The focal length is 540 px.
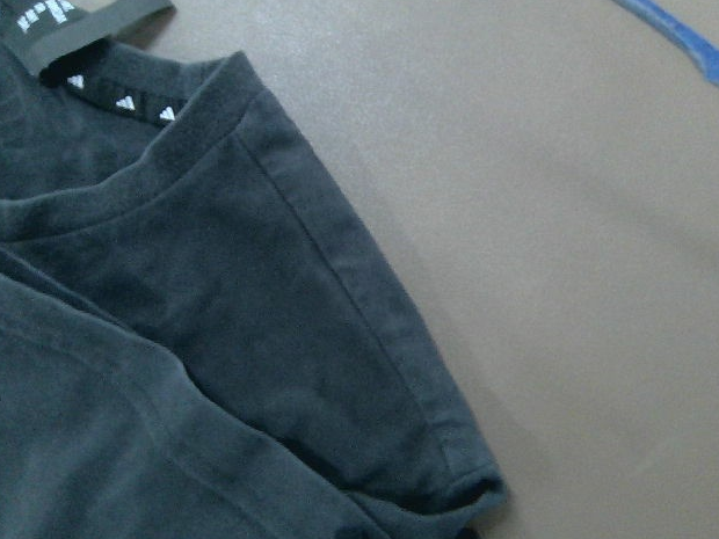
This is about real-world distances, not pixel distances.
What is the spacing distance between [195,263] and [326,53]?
0.280 feet

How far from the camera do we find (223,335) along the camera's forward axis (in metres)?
0.18

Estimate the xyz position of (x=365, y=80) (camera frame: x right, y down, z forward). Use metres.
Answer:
(0.002, -0.064, 0.181)

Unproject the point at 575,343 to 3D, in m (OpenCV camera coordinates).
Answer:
(0.062, 0.021, 0.155)

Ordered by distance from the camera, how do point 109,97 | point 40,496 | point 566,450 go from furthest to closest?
point 109,97
point 40,496
point 566,450

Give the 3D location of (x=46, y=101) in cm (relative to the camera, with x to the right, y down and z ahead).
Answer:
(-11.9, -6.4, 20.3)

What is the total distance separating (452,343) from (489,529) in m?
0.05

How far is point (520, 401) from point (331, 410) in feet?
0.18

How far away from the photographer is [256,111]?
0.18 meters

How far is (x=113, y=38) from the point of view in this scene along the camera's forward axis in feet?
0.66

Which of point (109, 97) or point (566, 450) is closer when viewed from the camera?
point (566, 450)

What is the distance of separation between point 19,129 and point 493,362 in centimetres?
19.3

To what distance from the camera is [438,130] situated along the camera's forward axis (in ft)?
0.57

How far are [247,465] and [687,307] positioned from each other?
0.14 meters

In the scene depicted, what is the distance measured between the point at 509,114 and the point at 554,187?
2.8 centimetres

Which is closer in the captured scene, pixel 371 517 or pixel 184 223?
pixel 371 517

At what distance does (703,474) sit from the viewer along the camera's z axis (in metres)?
0.14

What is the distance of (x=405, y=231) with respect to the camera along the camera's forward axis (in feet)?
0.56

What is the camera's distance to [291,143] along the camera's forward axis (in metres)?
0.18

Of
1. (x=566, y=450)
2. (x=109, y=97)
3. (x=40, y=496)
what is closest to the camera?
(x=566, y=450)

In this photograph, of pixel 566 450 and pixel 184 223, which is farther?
pixel 184 223

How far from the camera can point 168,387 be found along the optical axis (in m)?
0.17

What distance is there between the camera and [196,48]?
197 millimetres
